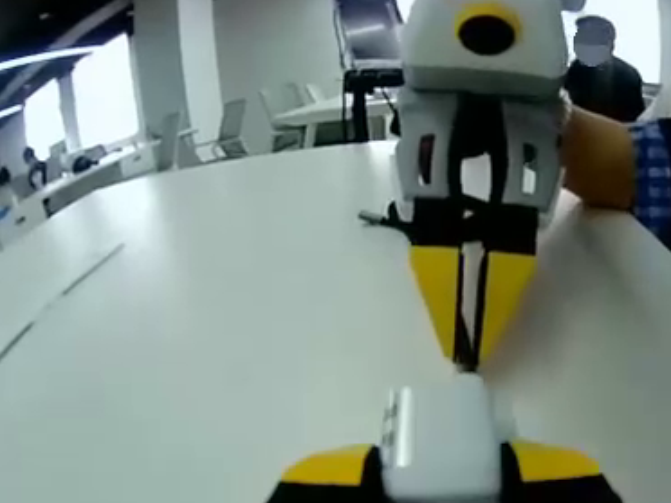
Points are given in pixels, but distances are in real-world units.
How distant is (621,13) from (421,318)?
5.014 m

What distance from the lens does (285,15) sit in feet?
13.734

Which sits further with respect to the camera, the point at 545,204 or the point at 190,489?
the point at 545,204

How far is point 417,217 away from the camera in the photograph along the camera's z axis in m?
0.182

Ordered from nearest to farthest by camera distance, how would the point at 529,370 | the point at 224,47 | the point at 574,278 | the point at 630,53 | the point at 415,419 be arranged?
1. the point at 415,419
2. the point at 529,370
3. the point at 574,278
4. the point at 630,53
5. the point at 224,47

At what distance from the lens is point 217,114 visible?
447.4cm

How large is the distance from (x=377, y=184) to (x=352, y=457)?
404 mm

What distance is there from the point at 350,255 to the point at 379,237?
0.119 feet

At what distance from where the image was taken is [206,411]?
172 millimetres

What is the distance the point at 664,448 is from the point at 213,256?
36.0 centimetres

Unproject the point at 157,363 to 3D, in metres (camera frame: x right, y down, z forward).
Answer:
(-0.115, 0.066, 0.214)

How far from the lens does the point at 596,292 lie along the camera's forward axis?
0.192 metres

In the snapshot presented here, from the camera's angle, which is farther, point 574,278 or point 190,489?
point 574,278

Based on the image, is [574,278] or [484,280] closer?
[484,280]

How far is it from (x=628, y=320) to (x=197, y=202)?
0.554 m

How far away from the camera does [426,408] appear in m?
0.105

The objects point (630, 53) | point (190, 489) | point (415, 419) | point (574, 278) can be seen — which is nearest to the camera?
point (415, 419)

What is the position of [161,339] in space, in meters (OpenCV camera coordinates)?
(-0.123, 0.057, 0.238)

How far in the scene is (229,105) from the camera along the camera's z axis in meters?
3.403

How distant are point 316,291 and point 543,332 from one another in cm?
14.8

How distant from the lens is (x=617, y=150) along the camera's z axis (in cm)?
27.1

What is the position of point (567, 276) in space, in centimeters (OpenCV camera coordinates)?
(14.9, 1.6, 21.3)

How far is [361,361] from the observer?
0.186 m
